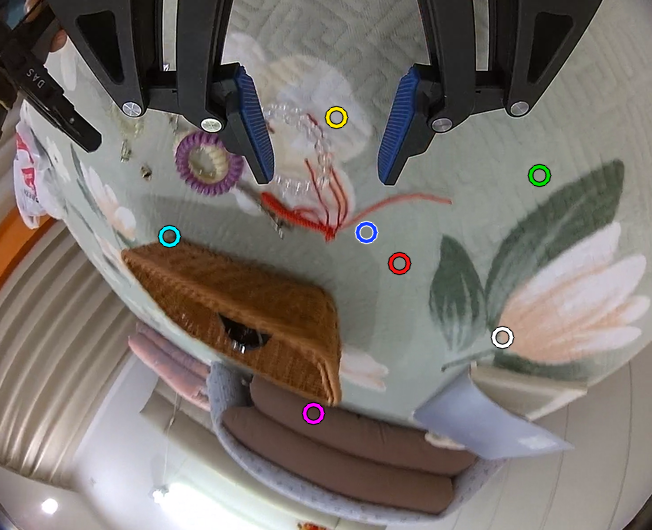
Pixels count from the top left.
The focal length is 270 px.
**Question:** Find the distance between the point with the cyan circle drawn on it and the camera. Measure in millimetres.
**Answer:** 307

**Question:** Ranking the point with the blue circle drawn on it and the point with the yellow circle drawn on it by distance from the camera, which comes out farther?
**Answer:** point with the blue circle drawn on it

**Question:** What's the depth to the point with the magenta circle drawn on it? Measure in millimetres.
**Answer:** 599

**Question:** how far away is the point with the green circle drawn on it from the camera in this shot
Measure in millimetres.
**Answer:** 99

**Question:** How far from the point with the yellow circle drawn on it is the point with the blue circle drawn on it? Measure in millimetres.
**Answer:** 77

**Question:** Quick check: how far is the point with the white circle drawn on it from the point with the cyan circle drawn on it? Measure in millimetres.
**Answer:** 379

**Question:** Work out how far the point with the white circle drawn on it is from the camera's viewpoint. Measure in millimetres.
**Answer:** 193

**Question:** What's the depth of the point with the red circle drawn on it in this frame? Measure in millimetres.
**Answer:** 183

